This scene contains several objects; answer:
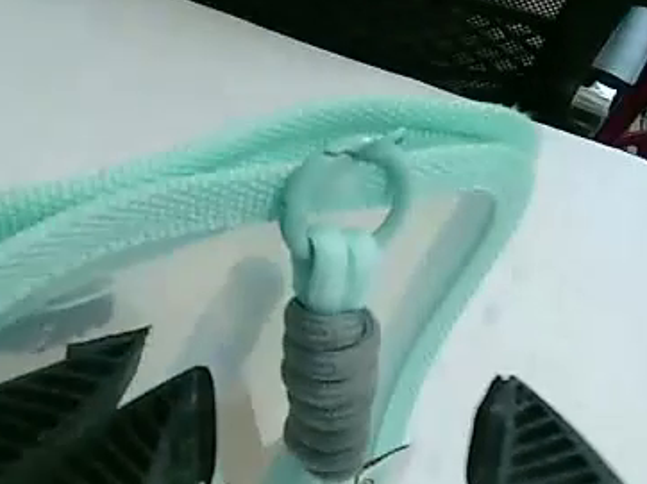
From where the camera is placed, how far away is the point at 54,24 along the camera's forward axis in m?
0.438

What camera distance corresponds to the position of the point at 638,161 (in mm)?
458

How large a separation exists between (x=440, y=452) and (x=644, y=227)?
0.180 meters

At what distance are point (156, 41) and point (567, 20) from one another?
1.091 feet

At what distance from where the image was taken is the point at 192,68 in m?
0.438

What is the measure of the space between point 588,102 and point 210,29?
32.7 centimetres

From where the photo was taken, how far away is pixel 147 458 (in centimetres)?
11.1

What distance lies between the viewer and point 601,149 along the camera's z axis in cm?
45.8

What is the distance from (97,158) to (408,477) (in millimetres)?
207

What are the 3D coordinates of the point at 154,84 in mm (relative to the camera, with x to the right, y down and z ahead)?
(-89, -83, 424)

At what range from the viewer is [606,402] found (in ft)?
1.170

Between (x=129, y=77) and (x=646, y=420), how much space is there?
29.9 centimetres

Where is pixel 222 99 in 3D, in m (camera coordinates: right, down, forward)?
(-0.054, -0.076, 0.427)

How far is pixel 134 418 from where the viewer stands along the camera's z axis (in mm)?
119

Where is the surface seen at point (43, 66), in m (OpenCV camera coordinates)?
(-0.146, -0.092, 0.417)

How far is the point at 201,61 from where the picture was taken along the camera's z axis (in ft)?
1.450

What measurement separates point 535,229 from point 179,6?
0.236m

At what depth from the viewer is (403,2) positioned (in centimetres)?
67.8
